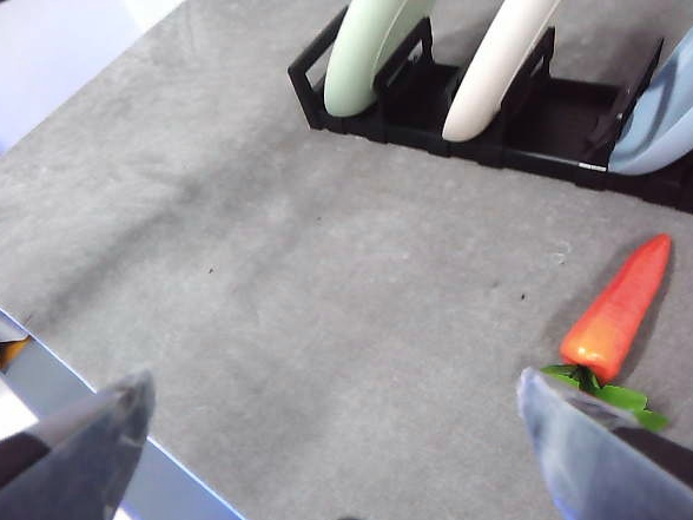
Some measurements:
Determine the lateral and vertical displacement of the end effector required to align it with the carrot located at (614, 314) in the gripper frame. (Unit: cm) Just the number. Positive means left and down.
-18.5, 7.9
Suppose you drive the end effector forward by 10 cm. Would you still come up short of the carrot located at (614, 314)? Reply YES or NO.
YES
